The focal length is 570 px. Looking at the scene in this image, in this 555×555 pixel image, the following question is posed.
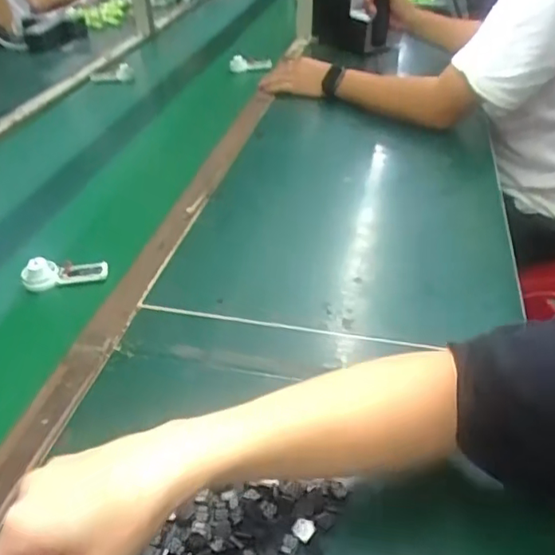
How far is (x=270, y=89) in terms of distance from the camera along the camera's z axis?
1.066 meters

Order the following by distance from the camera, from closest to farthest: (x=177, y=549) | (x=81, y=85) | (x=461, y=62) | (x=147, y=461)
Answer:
(x=147, y=461) → (x=177, y=549) → (x=461, y=62) → (x=81, y=85)

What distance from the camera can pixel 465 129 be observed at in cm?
96.3

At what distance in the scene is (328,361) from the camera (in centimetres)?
53.9

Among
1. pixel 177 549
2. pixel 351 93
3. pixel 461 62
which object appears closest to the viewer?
pixel 177 549

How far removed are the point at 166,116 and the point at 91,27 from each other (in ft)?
1.495

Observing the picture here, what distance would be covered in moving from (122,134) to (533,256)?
861mm

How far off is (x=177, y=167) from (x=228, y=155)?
392 millimetres

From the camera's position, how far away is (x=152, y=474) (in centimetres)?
31.6

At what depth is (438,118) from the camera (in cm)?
94.5

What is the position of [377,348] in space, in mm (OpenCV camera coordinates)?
(97, 69, 549)

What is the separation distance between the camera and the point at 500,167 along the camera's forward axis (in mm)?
1028

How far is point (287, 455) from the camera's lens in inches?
13.27

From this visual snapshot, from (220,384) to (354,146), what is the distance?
511 mm

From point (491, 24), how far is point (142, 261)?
56.5 cm

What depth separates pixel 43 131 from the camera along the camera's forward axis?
109.1cm

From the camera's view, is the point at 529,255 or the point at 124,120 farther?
the point at 124,120

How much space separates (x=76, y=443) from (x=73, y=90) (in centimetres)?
86.0

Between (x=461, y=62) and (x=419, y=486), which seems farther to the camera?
(x=461, y=62)

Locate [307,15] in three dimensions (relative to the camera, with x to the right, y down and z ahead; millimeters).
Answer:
(71, -623, 1347)

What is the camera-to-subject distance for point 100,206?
3.734 feet

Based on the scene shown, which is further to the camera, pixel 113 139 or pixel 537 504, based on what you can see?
pixel 113 139

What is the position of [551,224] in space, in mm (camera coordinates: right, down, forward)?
(495, -96, 1024)
